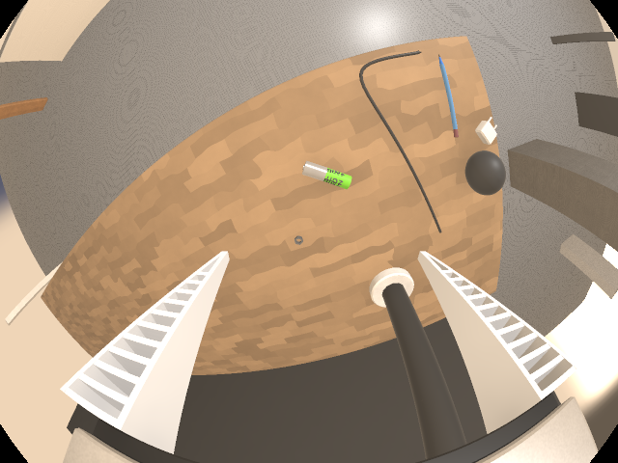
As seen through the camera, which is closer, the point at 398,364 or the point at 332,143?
the point at 332,143

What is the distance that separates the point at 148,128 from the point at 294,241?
4.419 feet

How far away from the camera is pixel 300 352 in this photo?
53.0 centimetres

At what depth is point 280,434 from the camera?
425mm

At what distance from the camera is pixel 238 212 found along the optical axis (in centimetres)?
35.9

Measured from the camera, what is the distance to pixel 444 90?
0.263m

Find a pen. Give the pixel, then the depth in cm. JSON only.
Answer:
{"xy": [449, 97], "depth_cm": 26.2}

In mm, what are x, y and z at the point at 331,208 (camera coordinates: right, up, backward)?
(36, 36, -356)

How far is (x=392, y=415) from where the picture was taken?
14.91 inches

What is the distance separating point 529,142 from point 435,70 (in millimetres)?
1662

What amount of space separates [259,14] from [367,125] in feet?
3.822

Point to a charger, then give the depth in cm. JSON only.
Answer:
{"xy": [486, 131], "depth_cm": 26.8}

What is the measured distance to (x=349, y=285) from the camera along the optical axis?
1.394ft

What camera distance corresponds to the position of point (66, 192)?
46.94 inches

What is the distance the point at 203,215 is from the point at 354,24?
1.227 meters

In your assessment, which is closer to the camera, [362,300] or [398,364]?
[362,300]

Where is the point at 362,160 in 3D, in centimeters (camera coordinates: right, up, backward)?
(8.0, 10.6, -32.1)

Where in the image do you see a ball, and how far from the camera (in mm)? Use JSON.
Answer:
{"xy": [485, 173], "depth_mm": 258}

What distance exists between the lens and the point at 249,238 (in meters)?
0.381

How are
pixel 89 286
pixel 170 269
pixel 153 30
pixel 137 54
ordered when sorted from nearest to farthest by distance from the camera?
pixel 170 269, pixel 89 286, pixel 153 30, pixel 137 54

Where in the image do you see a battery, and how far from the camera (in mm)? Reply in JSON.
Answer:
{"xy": [326, 175], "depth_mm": 311}
